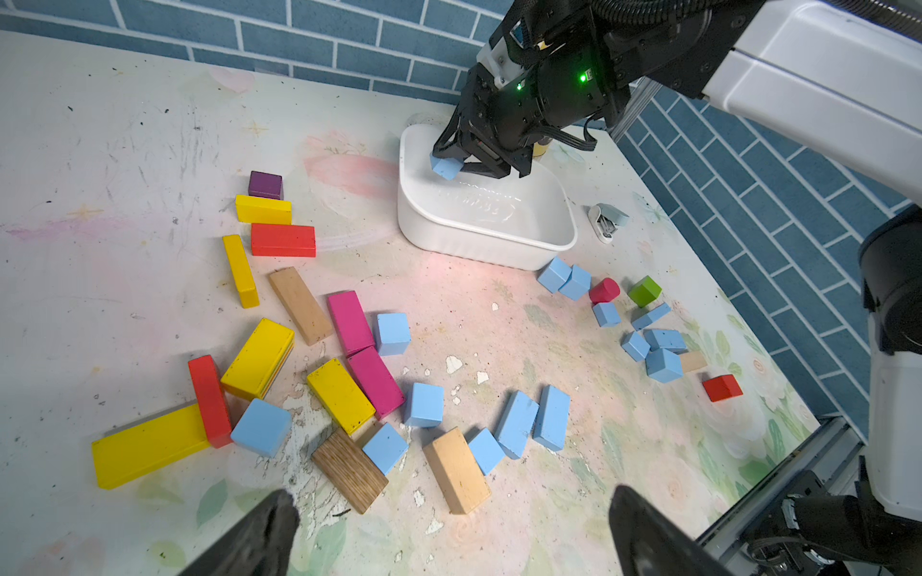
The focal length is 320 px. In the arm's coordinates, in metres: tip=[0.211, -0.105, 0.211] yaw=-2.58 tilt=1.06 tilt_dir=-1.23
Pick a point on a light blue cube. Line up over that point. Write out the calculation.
Light blue cube: pixel (260, 430)
Where the gripper would land: (361, 511)
Error right in the image ≈ -0.081 m
Error up in the image ≈ 0.046 m
Image right, in the arm's axes = (cos(yaw), sin(yaw)) = (cos(-2.58), sin(-2.58)) = (-0.846, -0.533)
Image up, in the arm's axes = (-sin(yaw), cos(yaw)) = (0.533, -0.846)
Move = error right · image right + error up · image up = -0.081 · (-0.846, -0.533) + 0.046 · (0.533, -0.846) = (0.093, 0.004) m
Goal = tip + move = (0.211, -0.105) + (0.093, 0.004) = (0.304, -0.101) m
Length of the move = √(0.093² + 0.004²) = 0.093 m
Lined up already (within 0.02 m)? 0.093 ≥ 0.02, so no
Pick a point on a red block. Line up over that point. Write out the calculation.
Red block: pixel (203, 370)
Where the gripper would land: (361, 511)
Error right in the image ≈ -0.128 m
Error up in the image ≈ 0.082 m
Image right, in the arm's axes = (cos(yaw), sin(yaw)) = (cos(-2.58), sin(-2.58)) = (-0.846, -0.533)
Image up, in the arm's axes = (-sin(yaw), cos(yaw)) = (0.533, -0.846)
Move = error right · image right + error up · image up = -0.128 · (-0.846, -0.533) + 0.082 · (0.533, -0.846) = (0.152, -0.001) m
Goal = tip + move = (0.211, -0.105) + (0.152, -0.001) = (0.363, -0.106) m
Length of the move = √(0.152² + (-0.001)²) = 0.152 m
Lined up already (within 0.02 m)? 0.152 ≥ 0.02, so no
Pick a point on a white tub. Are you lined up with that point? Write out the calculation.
White tub: pixel (437, 219)
Where the gripper would land: (361, 511)
Error right in the image ≈ 0.037 m
Error up in the image ≈ 0.251 m
Image right, in the arm's axes = (cos(yaw), sin(yaw)) = (cos(-2.58), sin(-2.58)) = (-0.846, -0.533)
Image up, in the arm's axes = (-sin(yaw), cos(yaw)) = (0.533, -0.846)
Move = error right · image right + error up · image up = 0.037 · (-0.846, -0.533) + 0.251 · (0.533, -0.846) = (0.102, -0.232) m
Goal = tip + move = (0.211, -0.105) + (0.102, -0.232) = (0.313, -0.337) m
Length of the move = √(0.102² + (-0.232)²) = 0.253 m
Lined up (within 0.02 m)? 0.253 ≥ 0.02, so no
